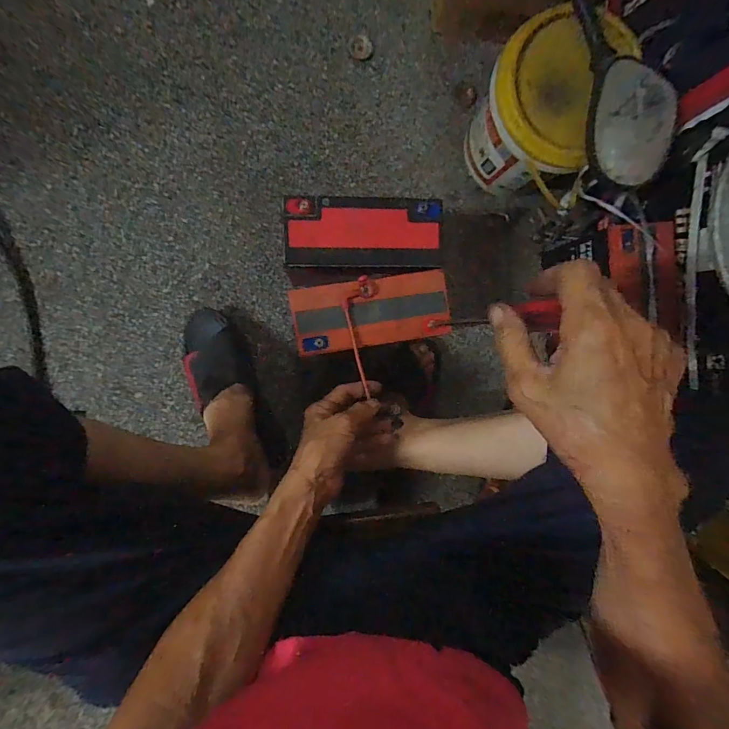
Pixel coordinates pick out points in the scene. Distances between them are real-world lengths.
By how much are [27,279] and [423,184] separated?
57.6 centimetres

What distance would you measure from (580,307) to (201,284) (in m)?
0.515

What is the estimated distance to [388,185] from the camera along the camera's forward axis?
60.5 centimetres

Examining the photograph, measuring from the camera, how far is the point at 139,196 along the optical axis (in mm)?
559

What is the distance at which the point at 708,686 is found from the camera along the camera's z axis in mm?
224

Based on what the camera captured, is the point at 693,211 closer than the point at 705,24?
No

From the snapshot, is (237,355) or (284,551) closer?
(284,551)

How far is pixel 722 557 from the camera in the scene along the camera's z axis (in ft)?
1.591

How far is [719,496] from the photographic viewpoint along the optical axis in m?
0.494

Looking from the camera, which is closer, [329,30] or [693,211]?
[693,211]

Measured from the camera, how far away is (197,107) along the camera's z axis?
56.7 centimetres

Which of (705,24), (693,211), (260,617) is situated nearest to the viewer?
(260,617)

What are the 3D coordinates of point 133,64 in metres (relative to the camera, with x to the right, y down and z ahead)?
(-0.318, -0.413, 0.552)

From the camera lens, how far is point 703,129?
448 millimetres

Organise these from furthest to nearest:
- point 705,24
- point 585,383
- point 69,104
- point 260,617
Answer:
point 69,104
point 705,24
point 260,617
point 585,383

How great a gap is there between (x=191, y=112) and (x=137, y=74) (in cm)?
8.3

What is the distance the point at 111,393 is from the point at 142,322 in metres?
0.112

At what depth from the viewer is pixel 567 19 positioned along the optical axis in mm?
448

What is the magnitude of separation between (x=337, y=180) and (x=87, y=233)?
0.359 meters

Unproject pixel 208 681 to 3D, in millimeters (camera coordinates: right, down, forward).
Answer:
(-104, 211, 267)

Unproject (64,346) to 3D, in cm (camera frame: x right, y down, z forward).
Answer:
(-41.8, -2.5, 55.9)

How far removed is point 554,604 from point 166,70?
80.2 cm

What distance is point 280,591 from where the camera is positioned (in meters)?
0.319
